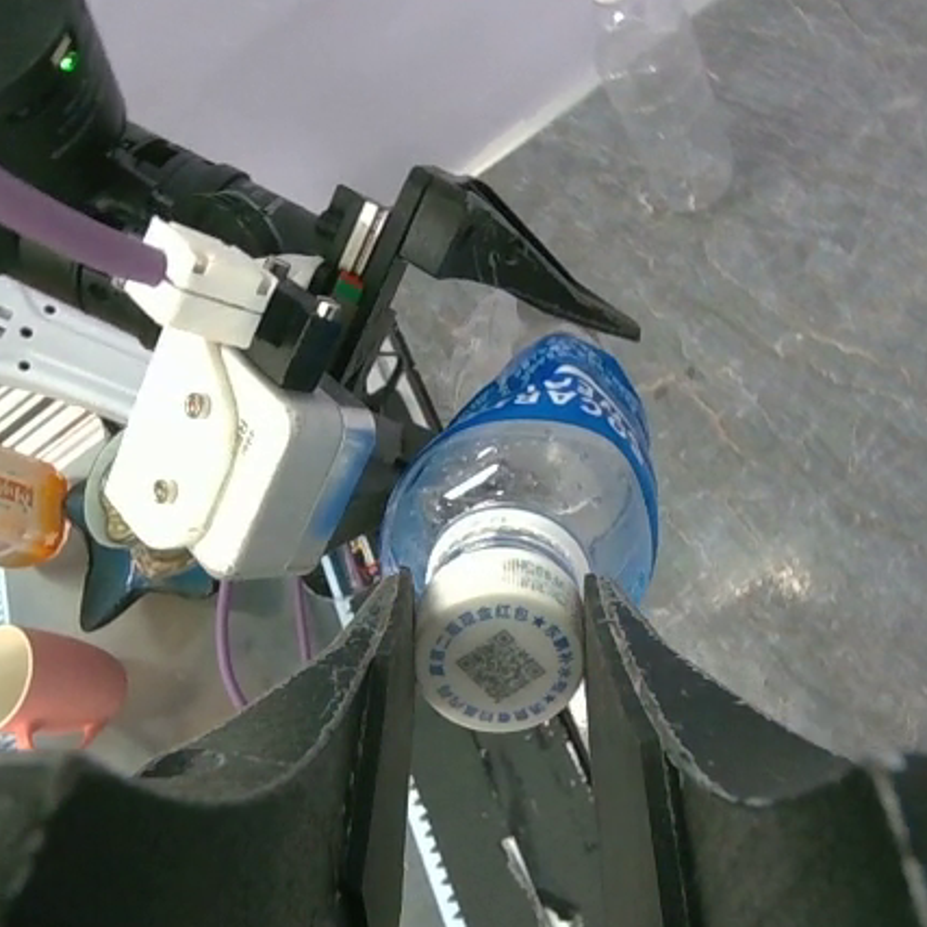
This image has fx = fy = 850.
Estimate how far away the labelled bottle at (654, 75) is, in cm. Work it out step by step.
Actual size ≈ 6.2 cm
Edges: (606, 92), (701, 60)
Size in pixels = √((701 - 606)² + (92 - 60)²) = 100 px
Distance from the camera = focal length × actual size / size in pixels = 850 × 6.2 / 100 = 52.7 cm
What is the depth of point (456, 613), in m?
0.134
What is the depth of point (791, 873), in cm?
4.3
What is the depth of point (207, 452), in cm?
16.5
